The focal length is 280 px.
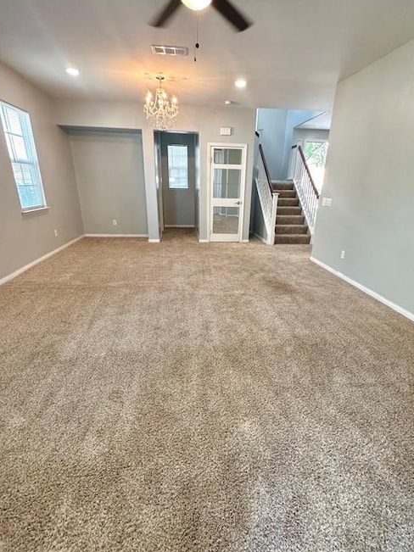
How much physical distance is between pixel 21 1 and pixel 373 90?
3.70 m

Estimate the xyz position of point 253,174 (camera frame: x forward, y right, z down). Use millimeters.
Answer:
(6913, 1127, -2385)

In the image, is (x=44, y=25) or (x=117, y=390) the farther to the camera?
(x=44, y=25)

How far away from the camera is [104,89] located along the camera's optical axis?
16.5ft

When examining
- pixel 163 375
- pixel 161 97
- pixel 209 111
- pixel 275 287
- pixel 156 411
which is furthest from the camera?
pixel 209 111

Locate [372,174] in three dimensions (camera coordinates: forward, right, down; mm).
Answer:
(3523, 2056, -1238)

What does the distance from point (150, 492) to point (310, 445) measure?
839 mm

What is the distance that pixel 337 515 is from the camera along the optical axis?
1.07m

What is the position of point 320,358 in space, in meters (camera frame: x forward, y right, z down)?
(2.17, 0.92, 0.68)

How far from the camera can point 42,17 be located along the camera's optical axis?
9.62 ft

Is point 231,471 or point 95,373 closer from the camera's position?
point 231,471

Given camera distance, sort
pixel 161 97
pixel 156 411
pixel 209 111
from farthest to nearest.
pixel 209 111
pixel 161 97
pixel 156 411

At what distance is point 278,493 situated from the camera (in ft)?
3.82

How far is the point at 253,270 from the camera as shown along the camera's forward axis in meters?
4.49

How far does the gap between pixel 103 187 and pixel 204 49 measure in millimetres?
4121

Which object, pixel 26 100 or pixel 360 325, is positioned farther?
pixel 26 100

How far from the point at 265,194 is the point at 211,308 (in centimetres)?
456

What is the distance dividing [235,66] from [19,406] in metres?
4.39

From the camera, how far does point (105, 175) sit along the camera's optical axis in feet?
22.0

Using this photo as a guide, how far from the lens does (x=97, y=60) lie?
3.85 metres

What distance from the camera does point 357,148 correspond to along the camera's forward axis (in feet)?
12.5

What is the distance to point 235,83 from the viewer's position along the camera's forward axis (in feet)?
14.8

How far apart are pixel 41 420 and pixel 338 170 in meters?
4.58
